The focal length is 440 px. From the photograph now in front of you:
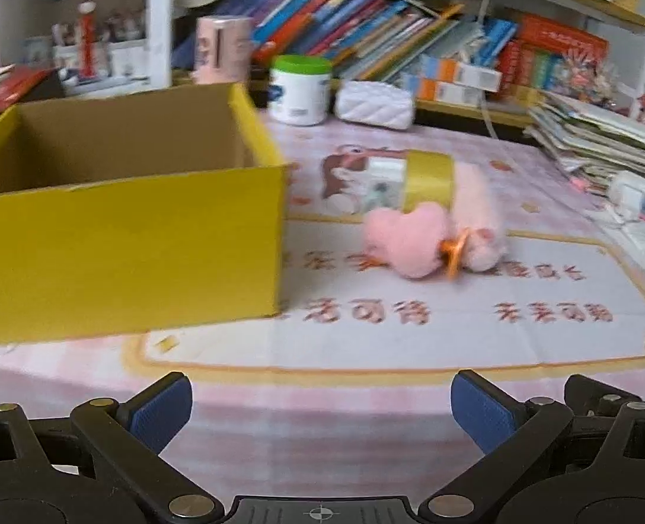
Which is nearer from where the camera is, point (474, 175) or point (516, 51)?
point (474, 175)

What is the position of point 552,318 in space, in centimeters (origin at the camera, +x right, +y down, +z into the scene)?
(21.0, 5.1, 36.4)

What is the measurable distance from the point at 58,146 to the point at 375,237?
0.334 meters

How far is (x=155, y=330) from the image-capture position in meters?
0.302

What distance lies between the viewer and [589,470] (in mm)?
62

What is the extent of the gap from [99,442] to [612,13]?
3.353ft

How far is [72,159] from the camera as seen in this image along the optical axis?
0.403 m

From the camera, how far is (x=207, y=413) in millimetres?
265

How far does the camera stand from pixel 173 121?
0.420 metres

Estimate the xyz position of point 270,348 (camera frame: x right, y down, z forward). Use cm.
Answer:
(-3.7, 6.1, 30.4)

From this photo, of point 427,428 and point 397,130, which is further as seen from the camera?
point 397,130

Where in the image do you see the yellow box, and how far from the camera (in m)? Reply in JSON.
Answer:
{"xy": [108, 240], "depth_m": 0.246}

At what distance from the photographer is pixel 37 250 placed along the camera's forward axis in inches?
9.16

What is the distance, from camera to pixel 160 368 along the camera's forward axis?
0.904ft

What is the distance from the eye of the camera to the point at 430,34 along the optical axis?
753 mm

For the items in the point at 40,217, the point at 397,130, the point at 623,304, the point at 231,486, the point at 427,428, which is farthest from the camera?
the point at 397,130

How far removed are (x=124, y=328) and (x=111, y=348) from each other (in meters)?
0.017

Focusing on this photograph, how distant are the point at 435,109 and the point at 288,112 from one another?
0.288 metres
